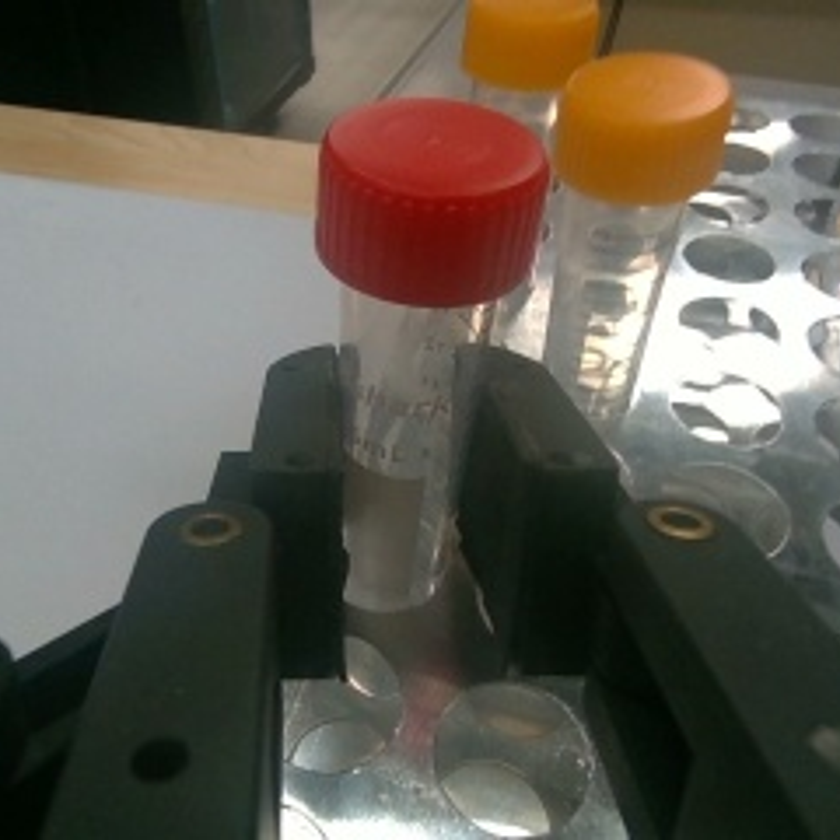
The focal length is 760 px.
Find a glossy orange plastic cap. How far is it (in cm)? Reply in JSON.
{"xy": [649, 99], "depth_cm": 9.3}
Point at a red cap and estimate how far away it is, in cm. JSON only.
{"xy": [432, 197], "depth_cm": 5.7}
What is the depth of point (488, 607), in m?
0.087
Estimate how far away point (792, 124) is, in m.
0.203
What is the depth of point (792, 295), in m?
0.153
